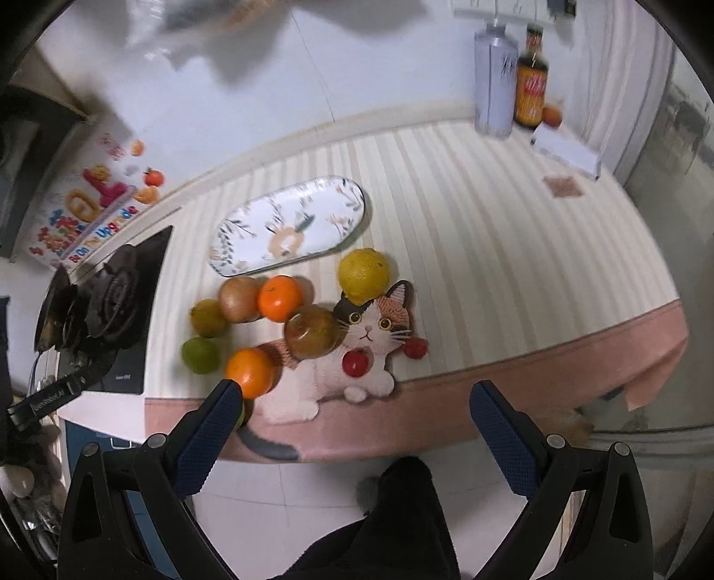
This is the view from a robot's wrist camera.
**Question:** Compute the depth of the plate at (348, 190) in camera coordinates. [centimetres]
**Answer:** 41.2 centimetres

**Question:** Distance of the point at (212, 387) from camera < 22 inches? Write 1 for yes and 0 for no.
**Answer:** 1

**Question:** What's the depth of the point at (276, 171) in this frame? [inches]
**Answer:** 20.3 inches

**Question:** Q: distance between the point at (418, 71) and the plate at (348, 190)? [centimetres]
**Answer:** 28.9 centimetres

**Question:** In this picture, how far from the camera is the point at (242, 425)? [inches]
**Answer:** 12.8 inches

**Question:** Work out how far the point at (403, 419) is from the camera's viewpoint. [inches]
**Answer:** 11.4 inches

